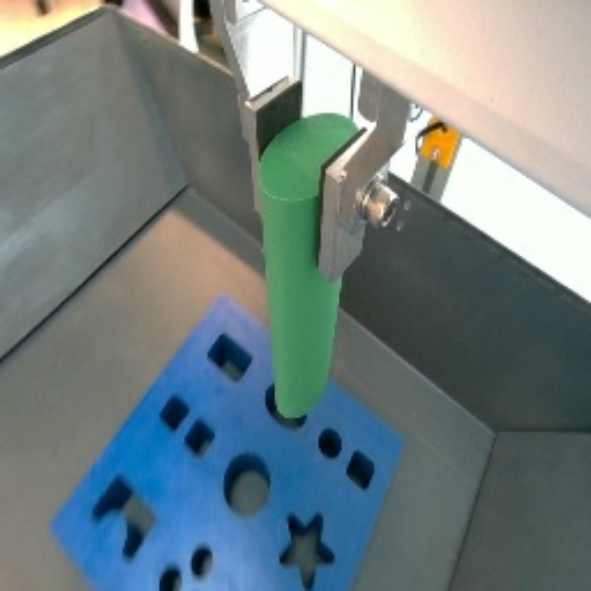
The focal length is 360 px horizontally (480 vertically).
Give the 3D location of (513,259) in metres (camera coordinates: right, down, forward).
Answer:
(0.207, -0.025, 0.329)

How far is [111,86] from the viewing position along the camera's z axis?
1.615 feet

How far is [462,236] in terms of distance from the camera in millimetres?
349

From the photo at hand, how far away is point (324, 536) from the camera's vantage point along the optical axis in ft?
1.012

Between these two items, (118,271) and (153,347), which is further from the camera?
(118,271)

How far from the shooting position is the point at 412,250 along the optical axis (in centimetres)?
38.8

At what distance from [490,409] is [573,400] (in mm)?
77

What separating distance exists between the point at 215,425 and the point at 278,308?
21.5 centimetres

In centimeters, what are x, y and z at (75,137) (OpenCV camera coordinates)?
(-27.9, -15.5, 46.6)

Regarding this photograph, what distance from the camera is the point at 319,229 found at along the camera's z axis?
0.429 feet

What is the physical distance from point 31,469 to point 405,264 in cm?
42.8

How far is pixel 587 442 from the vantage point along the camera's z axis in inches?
13.29

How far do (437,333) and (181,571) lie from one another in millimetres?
311

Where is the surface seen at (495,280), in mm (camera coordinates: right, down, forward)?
(199, -11, 345)

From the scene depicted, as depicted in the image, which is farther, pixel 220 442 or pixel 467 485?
pixel 467 485

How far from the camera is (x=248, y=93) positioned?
12.4 centimetres

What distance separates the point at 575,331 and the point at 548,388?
0.189ft

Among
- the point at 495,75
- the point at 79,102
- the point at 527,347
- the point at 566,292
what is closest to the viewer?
the point at 495,75

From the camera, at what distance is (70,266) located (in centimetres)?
46.1

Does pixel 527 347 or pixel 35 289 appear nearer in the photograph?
pixel 527 347

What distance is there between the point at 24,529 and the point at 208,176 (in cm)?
37.6

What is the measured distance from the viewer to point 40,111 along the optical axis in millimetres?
443

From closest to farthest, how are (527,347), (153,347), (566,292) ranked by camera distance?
1. (566,292)
2. (527,347)
3. (153,347)
